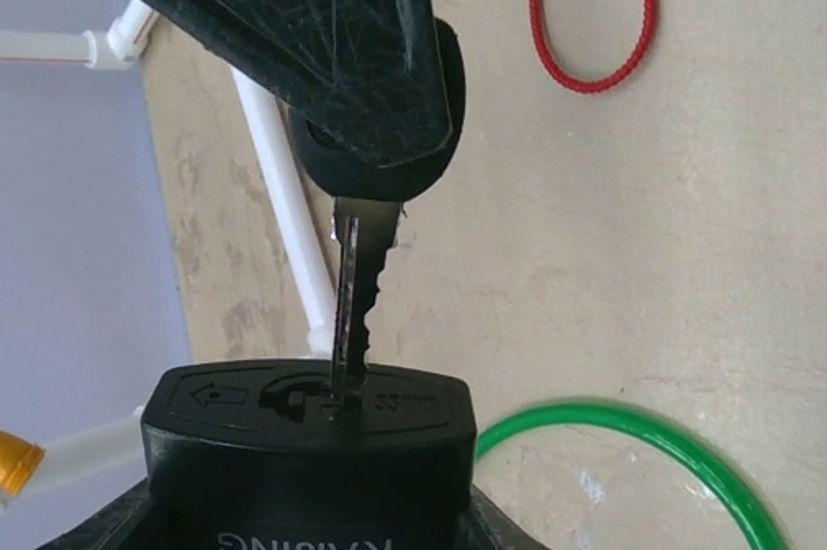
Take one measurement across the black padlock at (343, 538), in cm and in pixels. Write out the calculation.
Actual size ≈ 4.8 cm
Opposite edges: (171, 523), (449, 548)
Size in pixels = √((449 - 171)² + (548 - 523)²) = 279 px
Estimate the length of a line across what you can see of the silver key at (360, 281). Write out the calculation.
Actual size ≈ 3.4 cm
Opposite edges: (349, 406), (368, 199)
Size in pixels = √((368 - 349)² + (406 - 199)²) = 208 px
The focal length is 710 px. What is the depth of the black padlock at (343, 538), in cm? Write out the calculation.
Depth = focal length · actual size / size in pixels = 710 · 4.8 / 279 = 12.2 cm
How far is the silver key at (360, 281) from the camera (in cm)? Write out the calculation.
Depth = focal length · actual size / size in pixels = 710 · 3.4 / 208 = 11.6 cm
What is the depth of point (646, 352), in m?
0.36
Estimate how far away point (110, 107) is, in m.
0.71
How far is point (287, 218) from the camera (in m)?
0.52
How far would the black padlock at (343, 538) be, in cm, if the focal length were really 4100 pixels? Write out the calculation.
Depth = focal length · actual size / size in pixels = 4100 · 4.8 / 279 = 70.5 cm
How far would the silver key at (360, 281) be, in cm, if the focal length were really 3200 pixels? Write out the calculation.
Depth = focal length · actual size / size in pixels = 3200 · 3.4 / 208 = 52.3 cm
